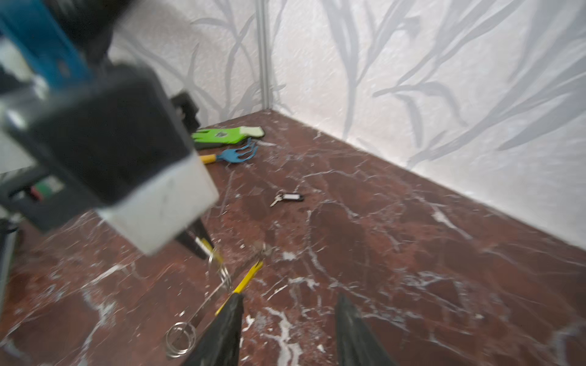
depth check: the yellow tag at (249,278) beyond the spot at pixel (222,14)? (Y/N) Answer: N
depth check: the spot at pixel (83,318) beyond the spot at pixel (476,149)? (Y/N) Answer: N
depth check: the spot at pixel (273,196) beyond the spot at pixel (297,77)? (Y/N) Answer: N
What is the distance between the yellow tag at (249,278) and the spot at pixel (273,196), measured point to point? I need it in mm. Answer: 176
Depth reading at the spot at pixel (323,328)? I need it in mm. Answer: 251
What's the depth to the spot at pixel (112,354)? I need it in mm. Answer: 233
I'm wondering how far the spot at pixel (476,149) is from the spot at pixel (83,318). I need it in mm. Answer: 707
